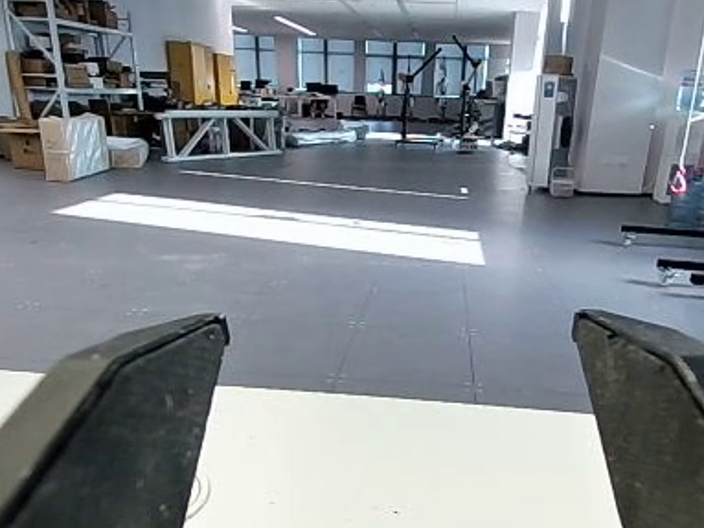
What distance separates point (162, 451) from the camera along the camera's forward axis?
80 millimetres

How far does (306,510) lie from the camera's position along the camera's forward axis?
0.325 meters

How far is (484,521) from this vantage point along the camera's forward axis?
1.030 ft

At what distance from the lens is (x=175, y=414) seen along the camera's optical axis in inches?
3.30

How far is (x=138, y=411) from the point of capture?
2.91 inches

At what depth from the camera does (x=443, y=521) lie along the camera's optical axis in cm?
31.5

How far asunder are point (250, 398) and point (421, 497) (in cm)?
16.7

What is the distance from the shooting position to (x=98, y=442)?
6.6 cm

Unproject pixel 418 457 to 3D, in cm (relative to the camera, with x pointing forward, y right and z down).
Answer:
(37.1, 4.5, 13.2)

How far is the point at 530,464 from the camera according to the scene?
36.0 cm

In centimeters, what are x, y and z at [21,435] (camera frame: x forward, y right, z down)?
(6.3, -3.6, 1.9)

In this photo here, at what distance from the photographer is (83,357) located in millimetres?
76

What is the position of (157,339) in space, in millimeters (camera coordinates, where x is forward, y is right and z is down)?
(82, -28, 11)
